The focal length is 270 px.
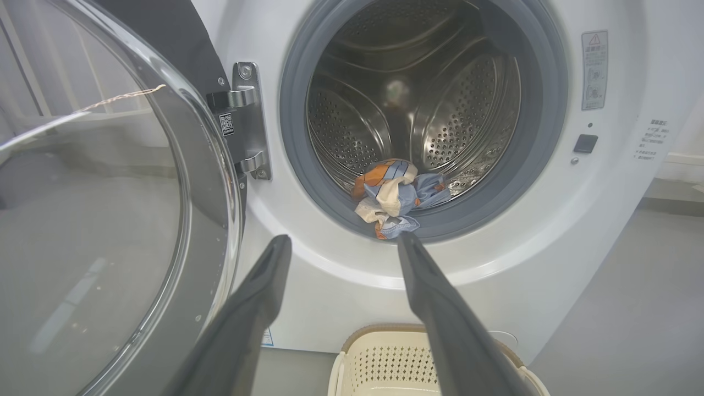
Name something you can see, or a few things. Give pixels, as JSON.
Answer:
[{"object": "clear glass bowl", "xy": [94, 220]}, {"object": "metal hinge bracket", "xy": [245, 118]}]

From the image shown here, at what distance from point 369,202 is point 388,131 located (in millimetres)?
357

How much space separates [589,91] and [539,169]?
9.9 centimetres

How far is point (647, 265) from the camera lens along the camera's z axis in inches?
32.82

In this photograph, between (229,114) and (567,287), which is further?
(567,287)

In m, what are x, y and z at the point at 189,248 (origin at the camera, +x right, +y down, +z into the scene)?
(-0.150, 0.036, 0.248)

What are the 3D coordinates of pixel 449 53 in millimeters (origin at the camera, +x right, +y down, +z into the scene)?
(217, -344, 586)

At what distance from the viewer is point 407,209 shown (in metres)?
0.404

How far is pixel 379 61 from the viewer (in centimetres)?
60.0

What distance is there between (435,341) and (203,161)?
192 millimetres

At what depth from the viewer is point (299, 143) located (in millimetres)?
346

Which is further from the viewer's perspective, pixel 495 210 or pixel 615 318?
pixel 615 318

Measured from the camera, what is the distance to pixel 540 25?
262mm

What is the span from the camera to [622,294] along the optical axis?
2.382 ft

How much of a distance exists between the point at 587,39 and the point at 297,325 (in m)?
0.584

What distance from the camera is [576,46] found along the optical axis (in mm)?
270

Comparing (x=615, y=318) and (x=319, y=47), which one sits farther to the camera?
(x=615, y=318)

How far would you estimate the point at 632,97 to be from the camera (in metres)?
0.278
